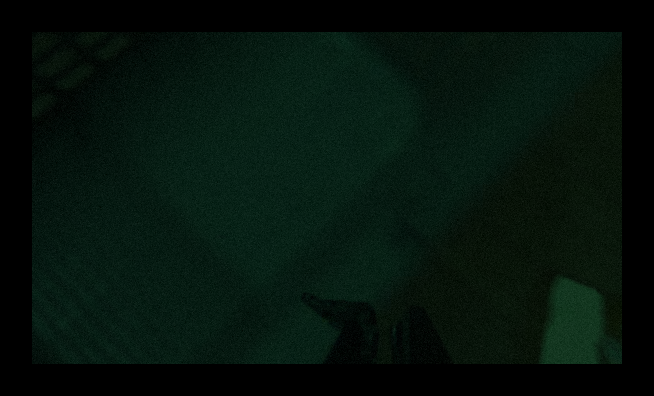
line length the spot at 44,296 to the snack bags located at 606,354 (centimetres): 46.0
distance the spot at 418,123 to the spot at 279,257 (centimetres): 16.4
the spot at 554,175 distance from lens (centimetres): 42.0
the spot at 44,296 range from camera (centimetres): 39.9
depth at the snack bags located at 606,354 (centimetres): 37.5
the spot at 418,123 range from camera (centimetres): 40.2
